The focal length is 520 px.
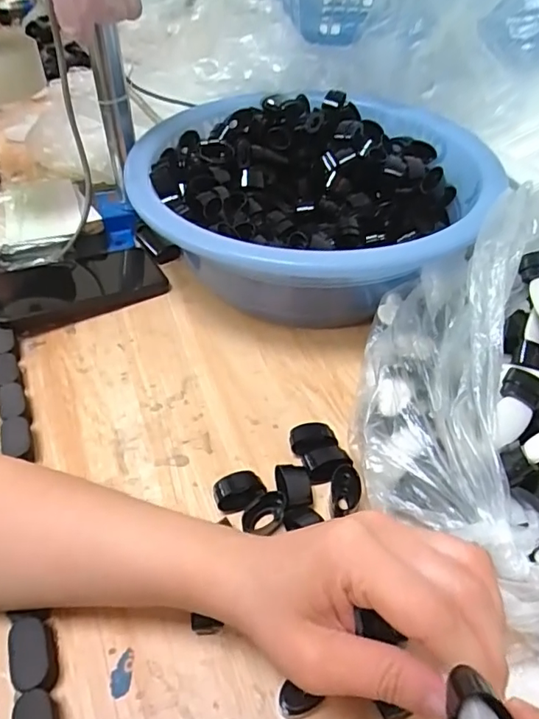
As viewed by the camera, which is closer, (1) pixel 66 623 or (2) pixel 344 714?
(2) pixel 344 714

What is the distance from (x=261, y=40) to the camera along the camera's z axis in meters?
0.746

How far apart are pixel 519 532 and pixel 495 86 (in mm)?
490

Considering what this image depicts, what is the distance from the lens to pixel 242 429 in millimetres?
410

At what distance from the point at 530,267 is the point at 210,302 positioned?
28.6cm

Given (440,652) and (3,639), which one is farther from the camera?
(3,639)

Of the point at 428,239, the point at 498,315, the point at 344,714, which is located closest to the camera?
the point at 344,714

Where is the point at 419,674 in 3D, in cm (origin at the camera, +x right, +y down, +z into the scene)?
(5.4, 11.4, 18.9)

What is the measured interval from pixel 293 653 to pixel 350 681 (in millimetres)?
23

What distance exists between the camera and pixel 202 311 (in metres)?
0.515

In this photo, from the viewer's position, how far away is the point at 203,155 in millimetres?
549

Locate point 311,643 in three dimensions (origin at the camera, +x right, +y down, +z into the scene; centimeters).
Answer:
(1.6, 10.8, 20.0)

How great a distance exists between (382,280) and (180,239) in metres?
0.168

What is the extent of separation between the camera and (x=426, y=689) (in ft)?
0.607

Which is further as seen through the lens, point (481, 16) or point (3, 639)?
point (481, 16)

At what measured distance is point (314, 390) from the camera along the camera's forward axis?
443 mm

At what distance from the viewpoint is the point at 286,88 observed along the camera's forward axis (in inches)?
26.07

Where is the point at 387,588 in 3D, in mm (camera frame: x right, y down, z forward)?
(42, 82, 186)

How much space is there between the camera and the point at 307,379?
45.2 cm

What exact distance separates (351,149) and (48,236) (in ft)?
1.116

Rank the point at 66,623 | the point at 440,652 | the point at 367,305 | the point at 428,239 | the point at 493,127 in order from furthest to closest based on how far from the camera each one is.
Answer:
the point at 493,127
the point at 367,305
the point at 428,239
the point at 66,623
the point at 440,652

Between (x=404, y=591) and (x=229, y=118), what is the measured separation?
580 millimetres

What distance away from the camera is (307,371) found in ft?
1.509
